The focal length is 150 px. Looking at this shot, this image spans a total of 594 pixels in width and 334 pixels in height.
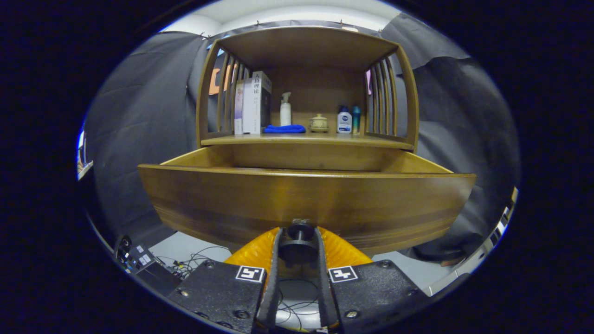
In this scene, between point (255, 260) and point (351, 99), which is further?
point (351, 99)

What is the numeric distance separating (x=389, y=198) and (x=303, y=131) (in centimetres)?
40.3

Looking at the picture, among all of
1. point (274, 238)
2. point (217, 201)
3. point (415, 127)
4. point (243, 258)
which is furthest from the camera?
point (415, 127)

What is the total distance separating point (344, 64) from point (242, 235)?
27.99 inches

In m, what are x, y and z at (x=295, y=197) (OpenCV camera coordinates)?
(-0.005, 0.030, 0.133)

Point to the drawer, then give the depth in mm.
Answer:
(306, 200), 133 mm

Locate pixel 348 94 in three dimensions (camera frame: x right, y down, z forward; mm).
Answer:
(205, -372, 552)

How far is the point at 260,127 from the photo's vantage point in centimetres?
46.5

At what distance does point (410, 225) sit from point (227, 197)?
0.228 m

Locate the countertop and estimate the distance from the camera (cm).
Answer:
(306, 139), 29.8 cm

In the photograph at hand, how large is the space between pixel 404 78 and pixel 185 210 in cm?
55.7

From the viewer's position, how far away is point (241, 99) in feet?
1.415

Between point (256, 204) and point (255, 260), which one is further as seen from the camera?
point (256, 204)

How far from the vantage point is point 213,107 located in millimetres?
851

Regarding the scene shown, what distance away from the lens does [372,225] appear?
0.143 m

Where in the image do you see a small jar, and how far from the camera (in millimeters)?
(318,122), 534 millimeters

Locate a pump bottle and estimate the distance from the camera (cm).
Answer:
(285,109), 54.8 cm

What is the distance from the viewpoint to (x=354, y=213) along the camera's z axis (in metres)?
0.137

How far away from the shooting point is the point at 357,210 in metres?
0.136

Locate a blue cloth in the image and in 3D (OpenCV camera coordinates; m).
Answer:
(285,129), at (-0.053, -0.149, 0.477)

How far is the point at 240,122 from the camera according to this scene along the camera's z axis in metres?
0.461

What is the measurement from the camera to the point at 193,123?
787mm
